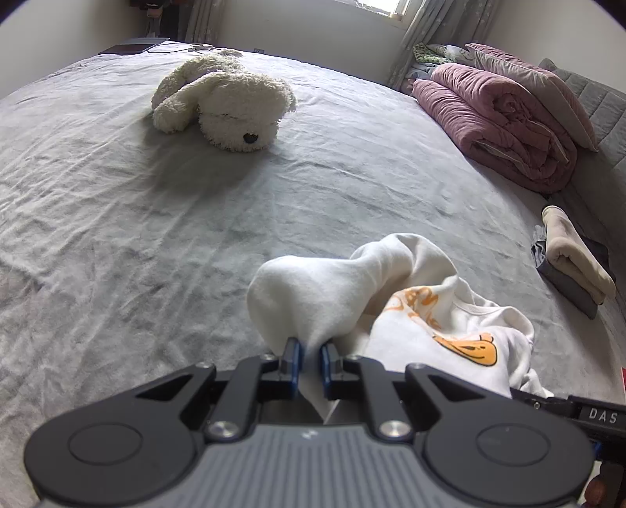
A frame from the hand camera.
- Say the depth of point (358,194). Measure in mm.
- 374 mm
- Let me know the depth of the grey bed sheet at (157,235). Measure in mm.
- 237 mm
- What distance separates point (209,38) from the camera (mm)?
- 1609 mm
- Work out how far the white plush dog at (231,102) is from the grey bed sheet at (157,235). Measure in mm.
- 209 mm
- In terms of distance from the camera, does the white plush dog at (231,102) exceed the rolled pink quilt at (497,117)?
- nope
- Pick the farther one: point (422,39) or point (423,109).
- point (422,39)
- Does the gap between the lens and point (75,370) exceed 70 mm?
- yep
